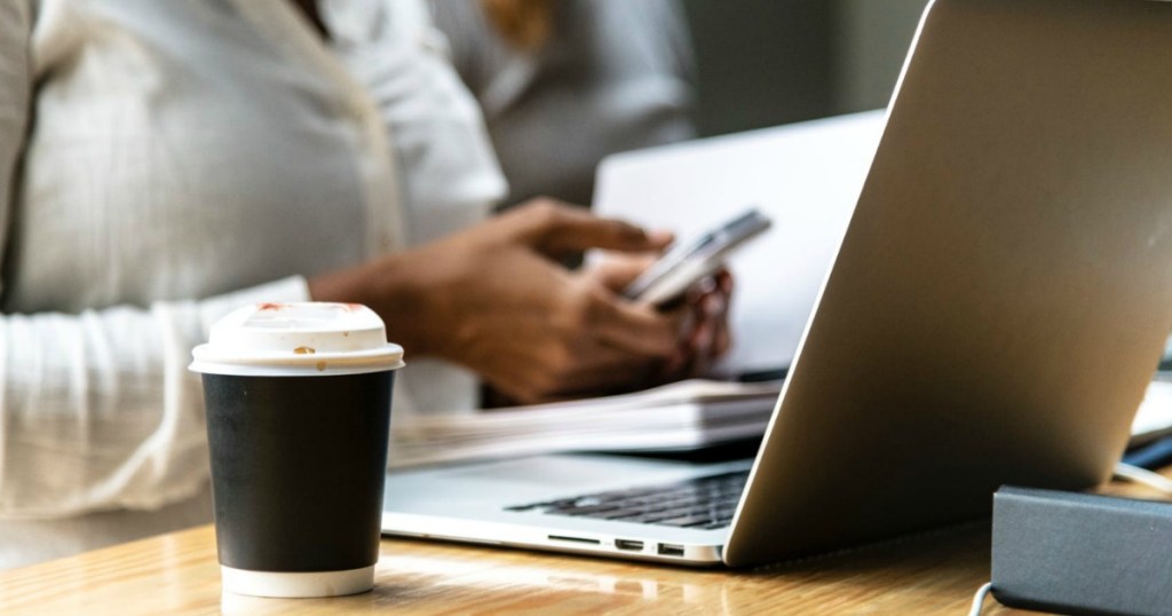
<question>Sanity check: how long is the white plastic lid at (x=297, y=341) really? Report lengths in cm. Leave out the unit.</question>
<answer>8.3</answer>
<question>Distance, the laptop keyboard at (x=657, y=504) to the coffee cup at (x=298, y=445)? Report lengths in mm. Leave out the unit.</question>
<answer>227</answer>
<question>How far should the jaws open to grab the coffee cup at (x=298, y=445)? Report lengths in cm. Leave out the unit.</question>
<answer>7.0</answer>
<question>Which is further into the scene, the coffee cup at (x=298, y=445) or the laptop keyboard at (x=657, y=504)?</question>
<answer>laptop keyboard</answer>
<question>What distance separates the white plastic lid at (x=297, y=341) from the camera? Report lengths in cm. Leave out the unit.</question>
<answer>75.0</answer>
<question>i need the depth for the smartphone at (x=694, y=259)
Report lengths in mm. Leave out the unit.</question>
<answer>1184</answer>
